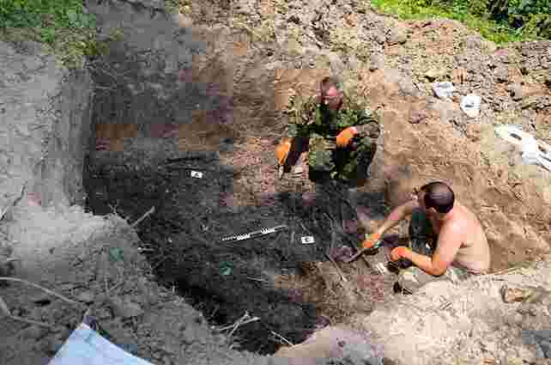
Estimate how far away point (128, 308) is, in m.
2.54
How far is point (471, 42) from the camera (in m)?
5.57
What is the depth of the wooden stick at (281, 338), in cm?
339.7
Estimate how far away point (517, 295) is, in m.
3.14
